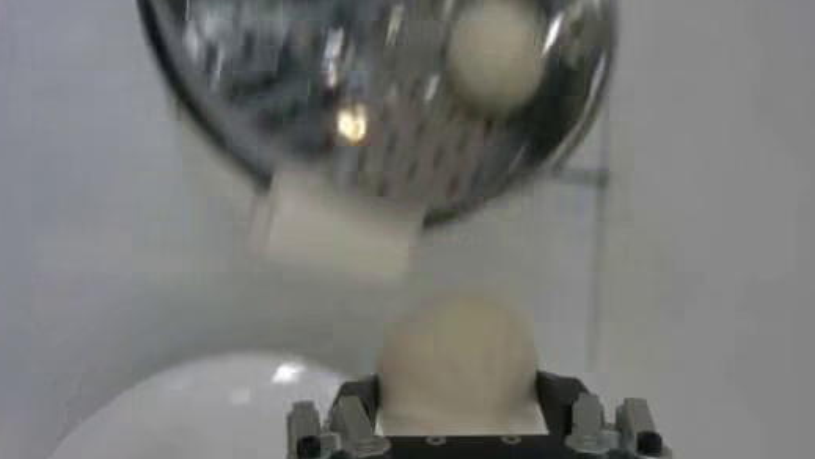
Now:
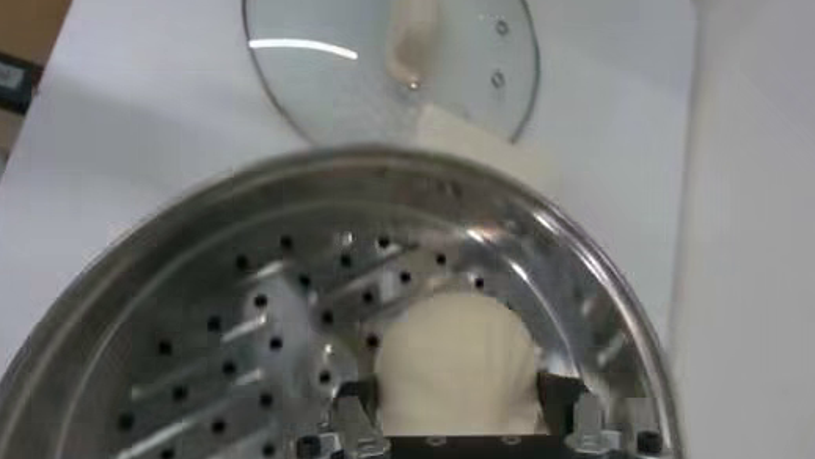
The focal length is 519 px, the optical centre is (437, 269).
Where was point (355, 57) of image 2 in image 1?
out of view
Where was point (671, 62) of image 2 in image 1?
out of view
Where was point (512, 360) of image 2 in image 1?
moved
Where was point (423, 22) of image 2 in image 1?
out of view
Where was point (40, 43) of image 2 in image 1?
out of view
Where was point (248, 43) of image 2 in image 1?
out of view
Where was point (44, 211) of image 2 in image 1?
out of view
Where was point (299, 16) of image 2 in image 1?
out of view
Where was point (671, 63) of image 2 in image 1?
out of view
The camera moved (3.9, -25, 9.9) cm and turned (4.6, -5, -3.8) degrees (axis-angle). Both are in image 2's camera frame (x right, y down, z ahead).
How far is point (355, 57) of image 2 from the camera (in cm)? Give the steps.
Same point in image 1: out of view, so can't triangulate
Depth by eye ≈ 46.8 cm
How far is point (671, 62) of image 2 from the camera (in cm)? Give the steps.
Same point in image 1: out of view, so can't triangulate
Depth by eye ≈ 59.9 cm
